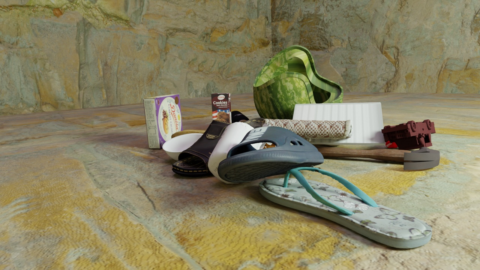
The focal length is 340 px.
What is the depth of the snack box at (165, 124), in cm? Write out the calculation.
Edge pixels: (161, 95), (161, 148)
Actual size ~ 15.4 cm
Size in the image = 148 - 95 = 53 px
Distance = focal length * actual size / size in the image = 340 * 15.4 / 53 = 98.8 cm
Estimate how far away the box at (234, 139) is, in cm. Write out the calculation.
Edge pixels: (252, 126), (215, 177)
Actual size ~ 12.0 cm
Size in the image = sqrt((252 - 215)**2 + (177 - 126)**2) = 63 px
Distance = focal length * actual size / size in the image = 340 * 12.0 / 63 = 64.8 cm
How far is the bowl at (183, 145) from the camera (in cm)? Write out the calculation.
Edge pixels: (174, 159), (200, 133)
Actual size ~ 8.9 cm
Size in the image = sqrt((200 - 174)**2 + (159 - 133)**2) = 37 px
Distance = focal length * actual size / size in the image = 340 * 8.9 / 37 = 81.8 cm
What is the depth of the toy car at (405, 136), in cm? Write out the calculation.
Edge pixels: (384, 138), (435, 131)
Actual size ~ 11.7 cm
Size in the image = sqrt((435 - 384)**2 + (138 - 131)**2) = 51 px
Distance = focal length * actual size / size in the image = 340 * 11.7 / 51 = 78.0 cm
